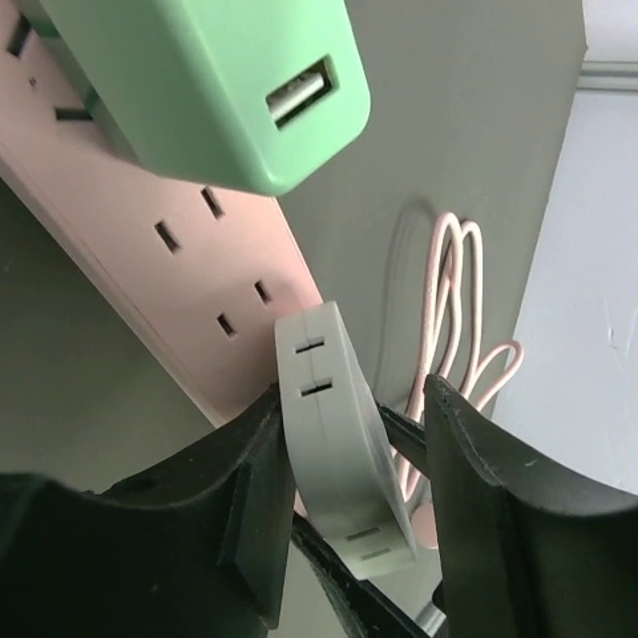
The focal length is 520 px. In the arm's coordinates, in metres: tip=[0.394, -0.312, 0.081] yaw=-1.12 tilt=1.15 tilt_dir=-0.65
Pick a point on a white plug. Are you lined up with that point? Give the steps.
White plug: at (339, 448)
Spot straight below the gripper: (199, 341)
Offset right in the picture ≈ -0.034 m (measured in the arm's xy plane; from this camera angle, the point appears right of the landing spot)
Offset up in the picture ≈ 0.006 m (measured in the arm's xy plane; from this camera angle, the point appears below the landing spot)
Picture right, in the arm's axes = (cos(yaw), sin(yaw)) = (cos(-1.12), sin(-1.12)) = (0.436, -0.900)
Picture up, in the arm's axes = (-sin(yaw), cos(yaw)) = (0.900, 0.436)
Move = offset right · picture right + offset up · picture up = -0.034 · (0.436, -0.900) + 0.006 · (0.900, 0.436) = (-0.009, 0.033) m
Target = tip + move = (0.394, -0.312) + (-0.009, 0.033) = (0.385, -0.279) m
Length of the move = √((-0.009)² + 0.033²) = 0.034 m
Lined up (within 0.02 m)? 0.034 ≥ 0.02, so no
